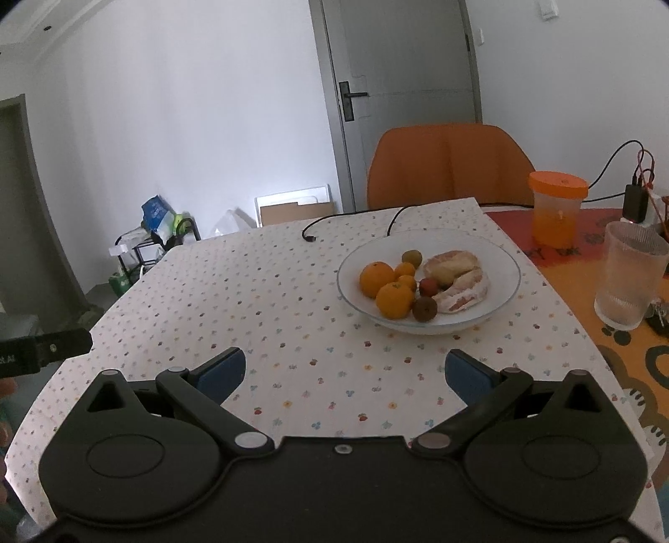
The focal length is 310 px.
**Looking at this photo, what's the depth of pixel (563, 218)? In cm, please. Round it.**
Its depth is about 37 cm.

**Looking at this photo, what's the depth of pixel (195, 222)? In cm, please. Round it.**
Its depth is about 186 cm.

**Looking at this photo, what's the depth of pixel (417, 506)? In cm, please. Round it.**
Its depth is about 4 cm.

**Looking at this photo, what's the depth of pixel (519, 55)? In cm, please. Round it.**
Its depth is about 90 cm.

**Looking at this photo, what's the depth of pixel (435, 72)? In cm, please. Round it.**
Its depth is about 138 cm.

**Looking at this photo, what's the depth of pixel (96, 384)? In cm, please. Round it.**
Its depth is about 6 cm.

